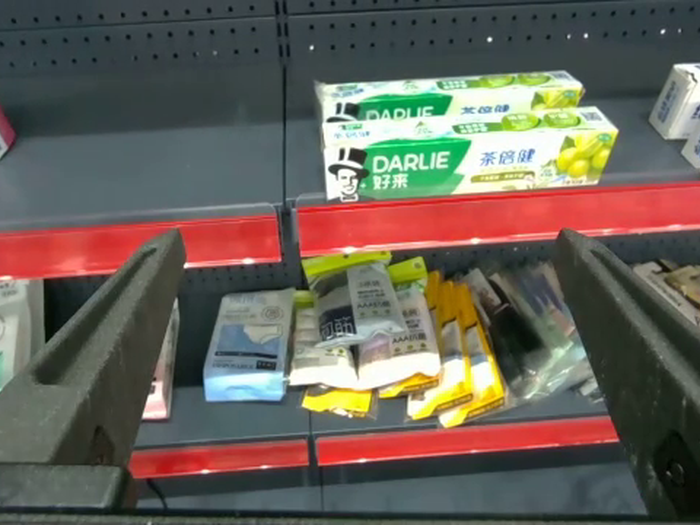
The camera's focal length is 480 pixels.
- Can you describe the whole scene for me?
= Dark grey shelves with red strips along their front edges hold a number of packaged goods. Two long green and white boxes lie on the upper shelf, while plastic packets in white, yellow, blue and other colours are gathered on the lower one. Two dark gripper fingers reach in from the left and right sides of the view.
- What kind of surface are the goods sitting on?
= Dark grey store shelves
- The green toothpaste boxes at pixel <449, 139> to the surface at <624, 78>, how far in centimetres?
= 33.0
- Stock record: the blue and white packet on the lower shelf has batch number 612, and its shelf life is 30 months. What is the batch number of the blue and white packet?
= The blue and white packet's batch number is 612.
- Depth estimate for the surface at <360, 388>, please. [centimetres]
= 75.0
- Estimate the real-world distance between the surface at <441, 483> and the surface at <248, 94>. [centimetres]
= 78.4
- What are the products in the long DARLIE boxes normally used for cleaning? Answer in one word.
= Teeth
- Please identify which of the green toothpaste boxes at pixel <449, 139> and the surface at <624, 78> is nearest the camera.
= green toothpaste boxes at pixel <449, 139>
